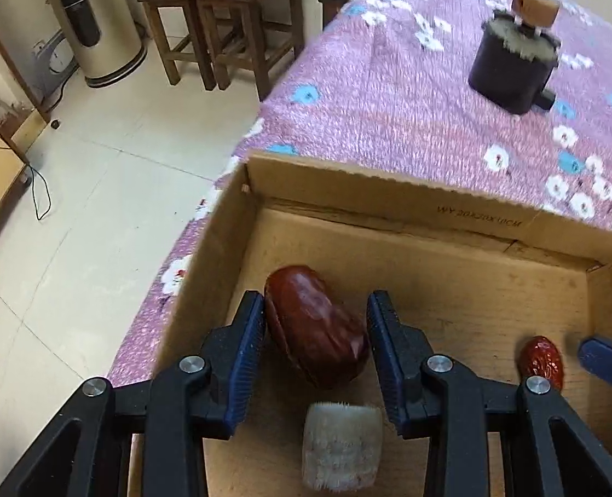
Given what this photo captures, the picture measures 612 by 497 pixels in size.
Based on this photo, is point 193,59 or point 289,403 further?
point 193,59

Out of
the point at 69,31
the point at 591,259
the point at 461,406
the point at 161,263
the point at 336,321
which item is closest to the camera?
the point at 461,406

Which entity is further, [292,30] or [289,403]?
[292,30]

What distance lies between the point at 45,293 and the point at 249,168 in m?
1.218

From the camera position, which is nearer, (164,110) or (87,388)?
(87,388)

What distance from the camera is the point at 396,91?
0.193 metres

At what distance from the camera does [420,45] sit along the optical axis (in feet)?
0.731

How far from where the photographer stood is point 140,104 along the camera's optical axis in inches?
50.02

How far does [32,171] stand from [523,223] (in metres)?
1.668

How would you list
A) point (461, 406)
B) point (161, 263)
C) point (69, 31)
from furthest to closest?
point (69, 31) > point (161, 263) > point (461, 406)

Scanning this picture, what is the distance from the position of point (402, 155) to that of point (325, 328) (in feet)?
0.372

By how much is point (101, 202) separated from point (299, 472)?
1.238 m

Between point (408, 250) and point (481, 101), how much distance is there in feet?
0.447

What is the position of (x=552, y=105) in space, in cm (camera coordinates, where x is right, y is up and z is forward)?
(18.4, 10.1, 18.4)

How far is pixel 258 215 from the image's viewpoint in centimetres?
15.1

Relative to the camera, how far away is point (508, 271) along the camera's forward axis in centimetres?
14.6

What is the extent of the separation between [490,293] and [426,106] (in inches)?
4.67

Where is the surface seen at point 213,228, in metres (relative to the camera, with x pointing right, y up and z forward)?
(-0.033, 0.007, 0.117)

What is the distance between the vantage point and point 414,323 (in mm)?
137

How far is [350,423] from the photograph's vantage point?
0.097 metres

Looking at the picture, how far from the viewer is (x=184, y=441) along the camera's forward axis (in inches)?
2.24

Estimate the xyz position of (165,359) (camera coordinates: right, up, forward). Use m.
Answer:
(-0.045, -0.037, 0.098)

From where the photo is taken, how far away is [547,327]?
0.443 ft
